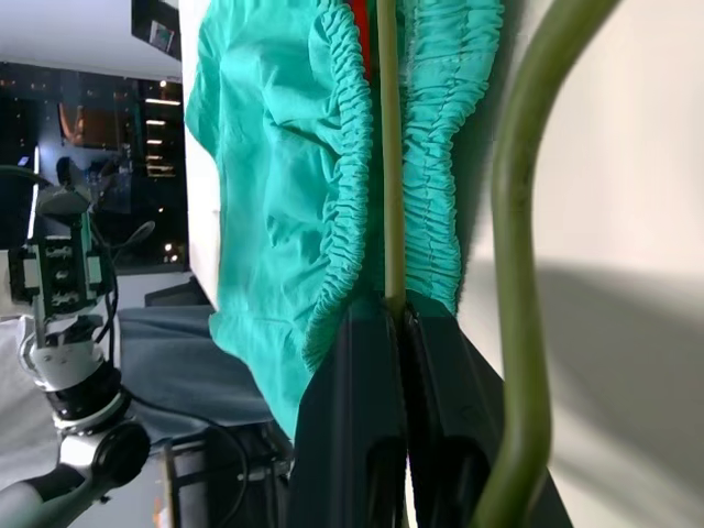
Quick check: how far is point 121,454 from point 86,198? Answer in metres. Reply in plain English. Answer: Around 0.249 m.
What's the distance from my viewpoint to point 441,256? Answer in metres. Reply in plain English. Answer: The camera is 0.111 m from point 441,256.
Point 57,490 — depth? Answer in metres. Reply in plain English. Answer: Maybe 0.383 m.
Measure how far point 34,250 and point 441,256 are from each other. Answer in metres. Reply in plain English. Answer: Around 0.327 m, point to point.
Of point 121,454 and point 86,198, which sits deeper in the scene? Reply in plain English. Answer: I'd go with point 121,454.
